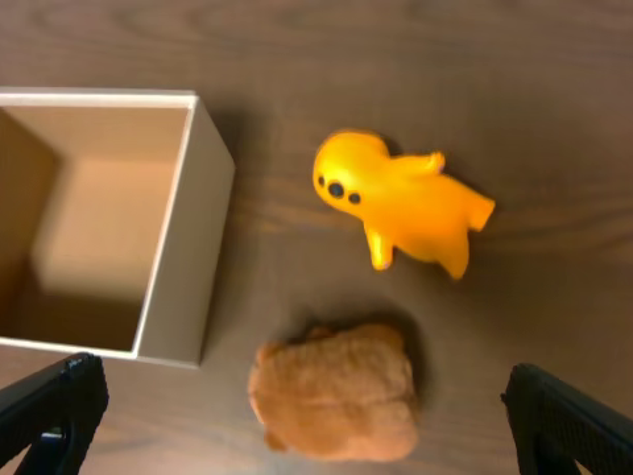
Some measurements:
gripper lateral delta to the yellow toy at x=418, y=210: 0.080 m to the right
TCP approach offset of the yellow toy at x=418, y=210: 0.208 m
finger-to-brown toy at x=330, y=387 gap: 0.157 m
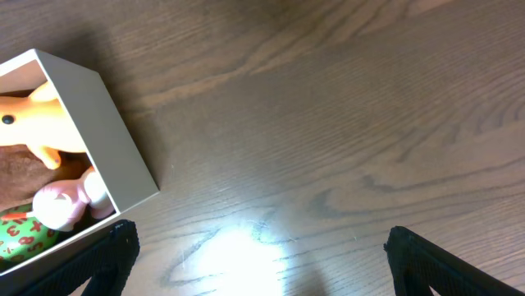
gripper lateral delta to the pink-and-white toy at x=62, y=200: 0.218 m to the left
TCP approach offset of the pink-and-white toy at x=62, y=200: 0.166 m
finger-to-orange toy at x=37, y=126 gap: 0.323 m
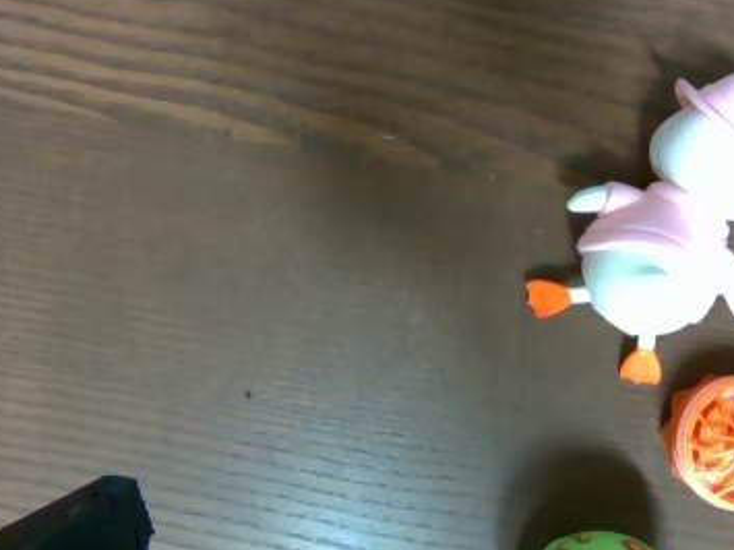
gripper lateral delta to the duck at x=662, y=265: 0.073 m to the right
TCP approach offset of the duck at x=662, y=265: 0.141 m
